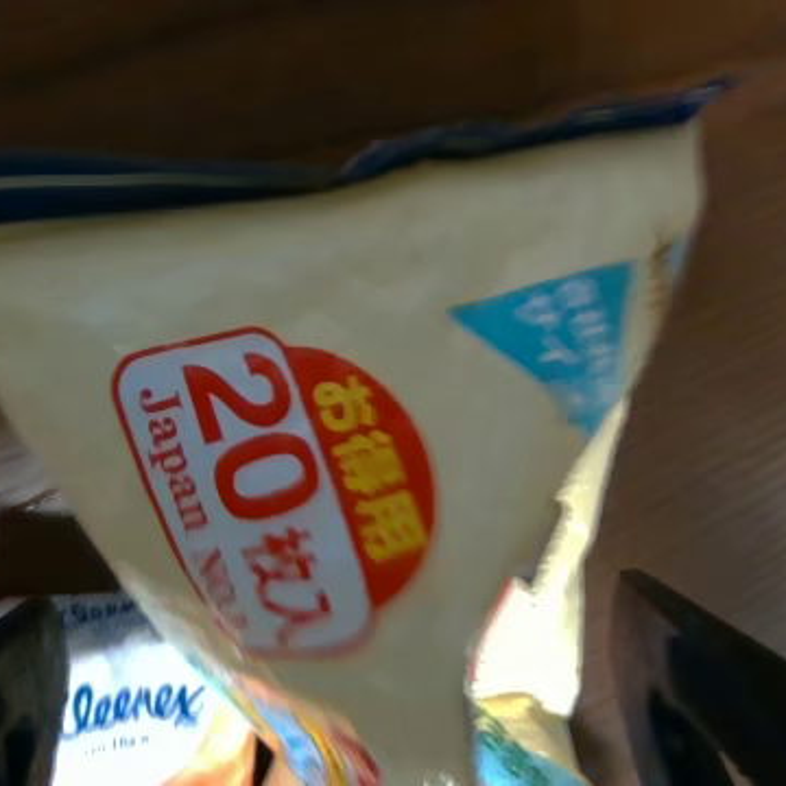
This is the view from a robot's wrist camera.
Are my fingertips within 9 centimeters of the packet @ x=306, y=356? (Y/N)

Y

